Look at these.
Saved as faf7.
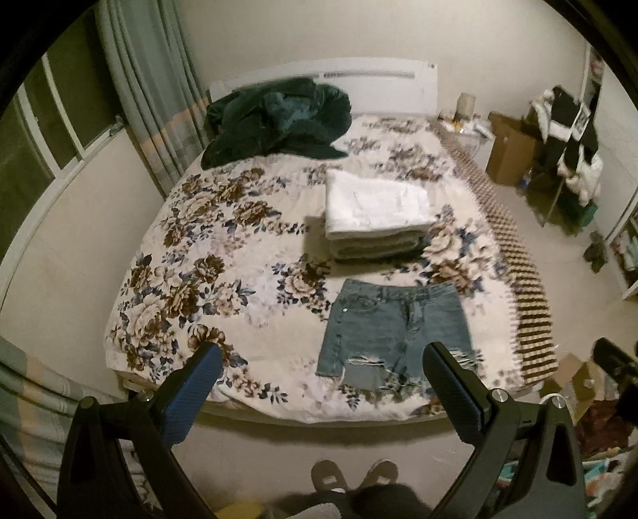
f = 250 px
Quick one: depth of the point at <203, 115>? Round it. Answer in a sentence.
Its depth is about 62 in.

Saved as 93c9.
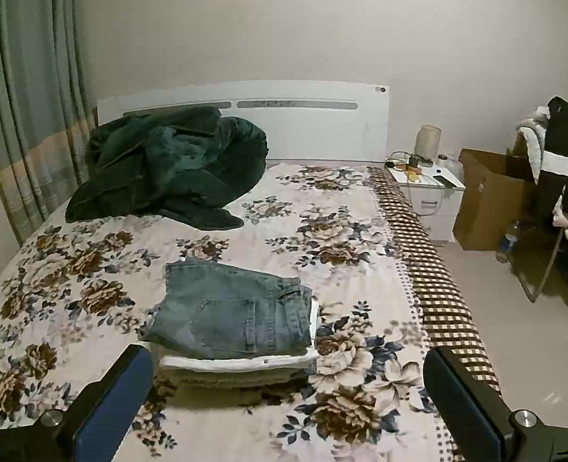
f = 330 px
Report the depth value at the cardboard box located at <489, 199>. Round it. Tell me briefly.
Estimated at 68 in.

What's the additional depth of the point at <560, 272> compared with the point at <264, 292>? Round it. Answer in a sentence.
I'd say 42 in.

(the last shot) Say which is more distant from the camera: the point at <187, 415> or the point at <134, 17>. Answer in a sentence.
The point at <134, 17> is further.

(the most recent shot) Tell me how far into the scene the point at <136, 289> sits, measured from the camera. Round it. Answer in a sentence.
The depth is 38 in.

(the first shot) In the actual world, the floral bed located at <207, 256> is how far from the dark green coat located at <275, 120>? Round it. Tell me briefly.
Approximately 32 in.

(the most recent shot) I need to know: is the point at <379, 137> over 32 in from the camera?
Yes.

